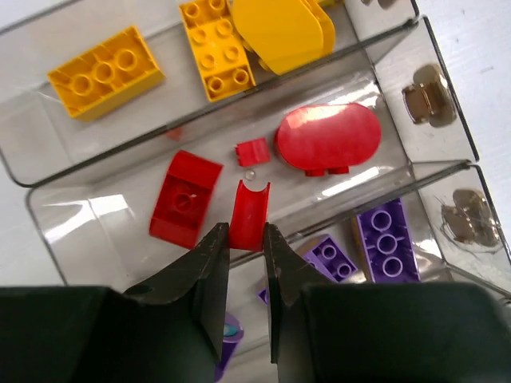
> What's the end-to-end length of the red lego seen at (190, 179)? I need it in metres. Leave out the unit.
0.06
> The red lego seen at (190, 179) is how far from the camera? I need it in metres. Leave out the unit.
0.20
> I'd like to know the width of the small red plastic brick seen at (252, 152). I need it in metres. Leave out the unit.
0.02
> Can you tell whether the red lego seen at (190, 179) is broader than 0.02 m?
yes
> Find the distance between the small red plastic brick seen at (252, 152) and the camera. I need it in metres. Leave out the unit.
0.20
